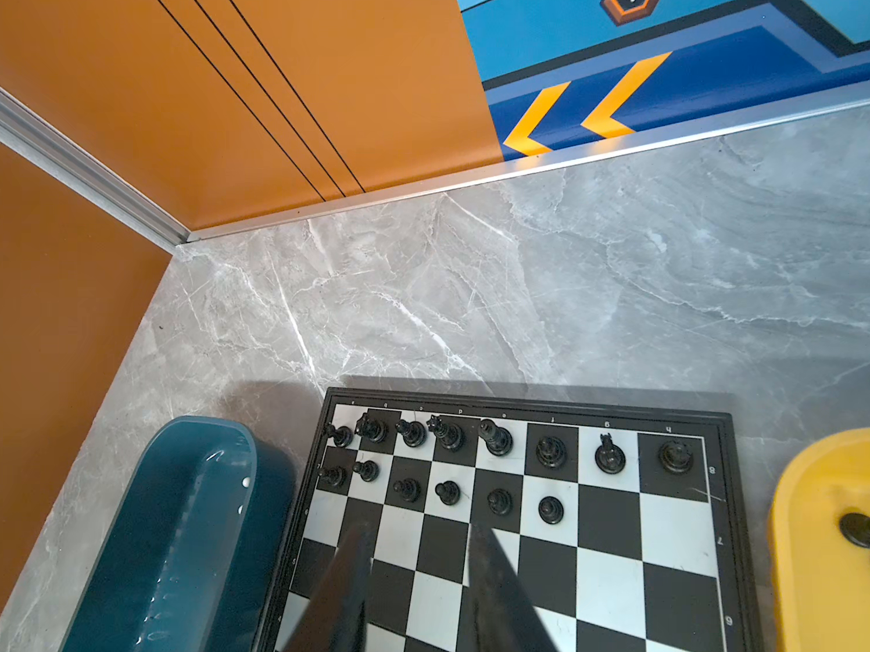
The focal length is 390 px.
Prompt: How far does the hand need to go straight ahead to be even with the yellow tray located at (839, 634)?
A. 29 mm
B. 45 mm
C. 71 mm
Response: B

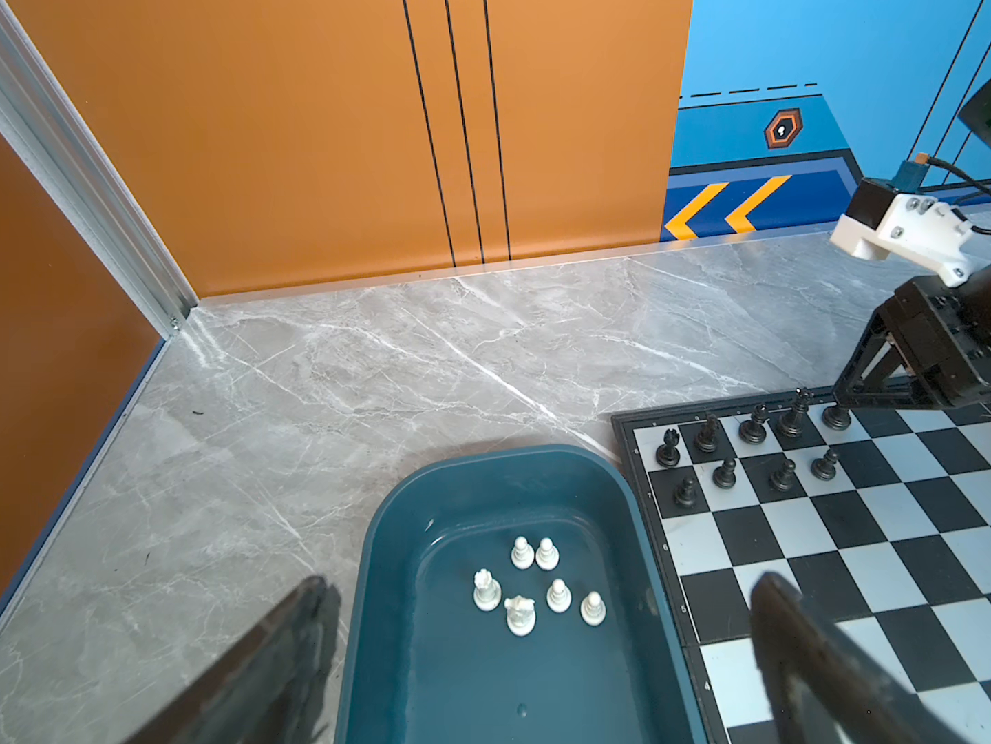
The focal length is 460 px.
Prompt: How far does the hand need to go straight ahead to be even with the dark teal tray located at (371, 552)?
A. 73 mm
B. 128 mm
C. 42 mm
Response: B

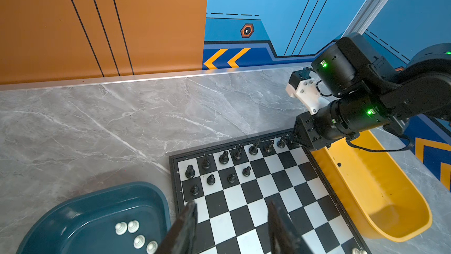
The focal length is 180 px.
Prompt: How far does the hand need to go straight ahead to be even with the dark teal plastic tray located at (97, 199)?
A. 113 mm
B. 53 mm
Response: A

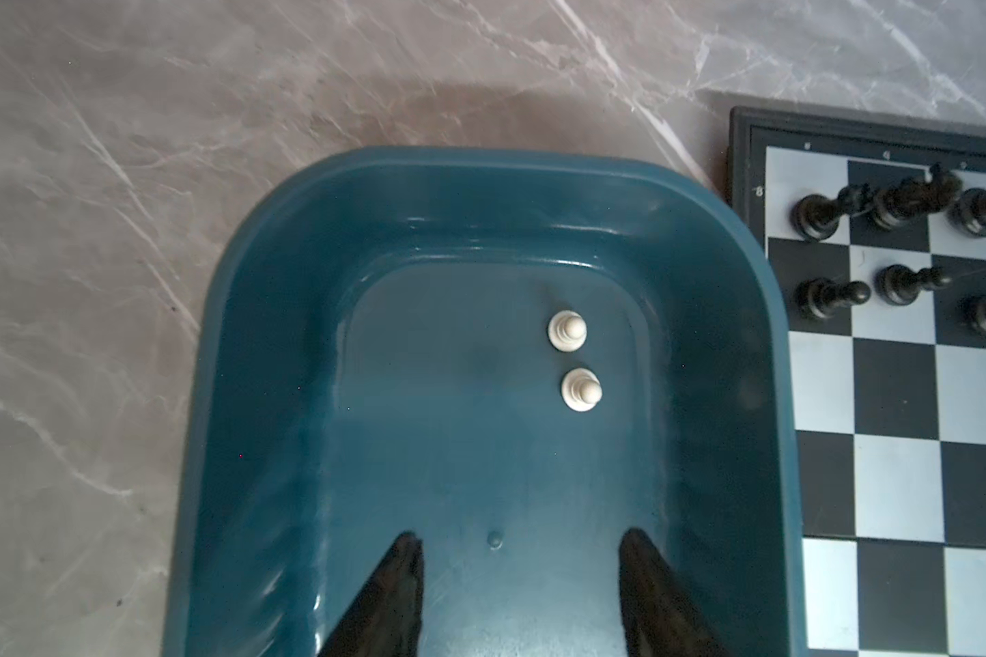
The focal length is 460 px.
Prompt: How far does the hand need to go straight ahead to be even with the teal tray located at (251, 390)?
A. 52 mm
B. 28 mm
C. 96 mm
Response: A

